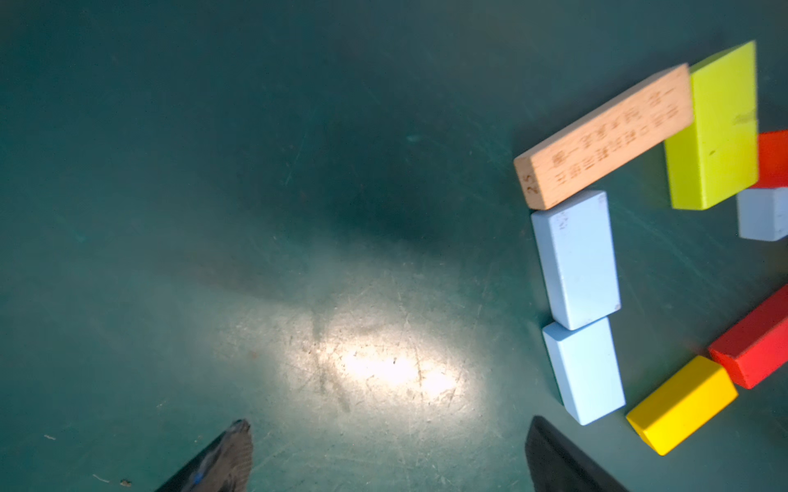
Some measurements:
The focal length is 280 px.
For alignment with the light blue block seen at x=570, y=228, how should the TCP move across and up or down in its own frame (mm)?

right: 83 millimeters, up: 41 millimeters

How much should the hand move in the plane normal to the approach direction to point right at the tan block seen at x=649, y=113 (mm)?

right: 111 millimeters, up: 86 millimeters

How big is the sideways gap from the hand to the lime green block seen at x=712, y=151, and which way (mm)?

right: 146 millimeters

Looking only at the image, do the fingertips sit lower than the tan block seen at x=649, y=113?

yes

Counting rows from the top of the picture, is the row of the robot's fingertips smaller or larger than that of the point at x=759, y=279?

larger

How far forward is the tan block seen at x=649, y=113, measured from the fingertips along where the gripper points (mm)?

about 69 millimeters

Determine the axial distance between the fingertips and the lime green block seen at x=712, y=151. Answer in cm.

about 7.0 centimeters

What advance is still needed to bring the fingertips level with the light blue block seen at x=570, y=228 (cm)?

about 5.6 centimeters

